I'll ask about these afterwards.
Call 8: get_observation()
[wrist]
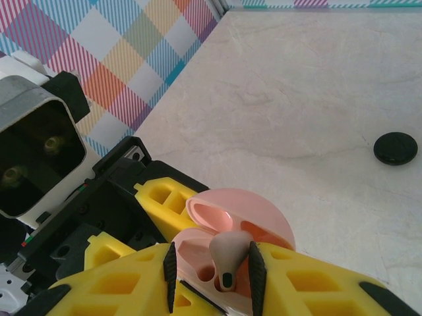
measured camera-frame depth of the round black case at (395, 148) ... 35.0 cm
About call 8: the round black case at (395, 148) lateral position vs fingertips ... 25.4 cm to the right
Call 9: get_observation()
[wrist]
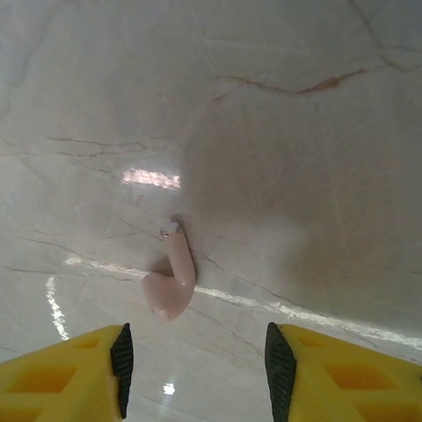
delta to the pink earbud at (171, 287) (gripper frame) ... 0.8 cm to the left, 0.5 cm up and 1.7 cm forward
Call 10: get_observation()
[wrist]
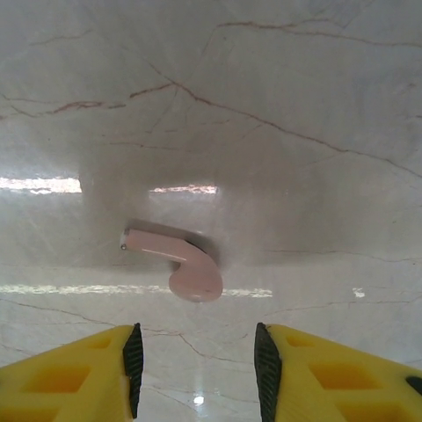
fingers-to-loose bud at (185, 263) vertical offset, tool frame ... 1.5 cm up
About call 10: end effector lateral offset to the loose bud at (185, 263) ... 0.4 cm to the left
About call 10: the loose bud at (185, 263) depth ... 10.0 cm
